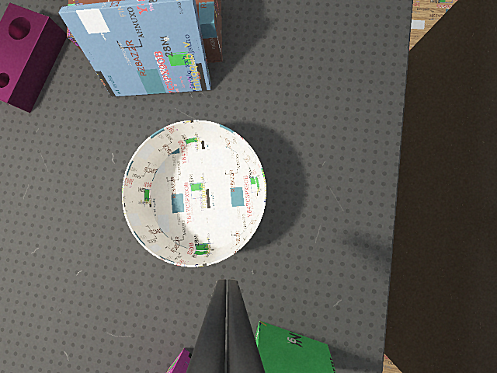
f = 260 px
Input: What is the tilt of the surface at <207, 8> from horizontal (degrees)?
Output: 0
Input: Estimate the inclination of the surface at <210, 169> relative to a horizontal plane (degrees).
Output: 0
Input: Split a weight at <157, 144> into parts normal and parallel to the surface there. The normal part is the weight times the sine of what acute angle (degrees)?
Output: 4
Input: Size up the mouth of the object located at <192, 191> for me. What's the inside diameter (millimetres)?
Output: 111
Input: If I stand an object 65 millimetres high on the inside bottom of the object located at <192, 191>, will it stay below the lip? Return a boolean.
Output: false
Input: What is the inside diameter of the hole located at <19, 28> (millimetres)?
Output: 24
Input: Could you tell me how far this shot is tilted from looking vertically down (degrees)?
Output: 6
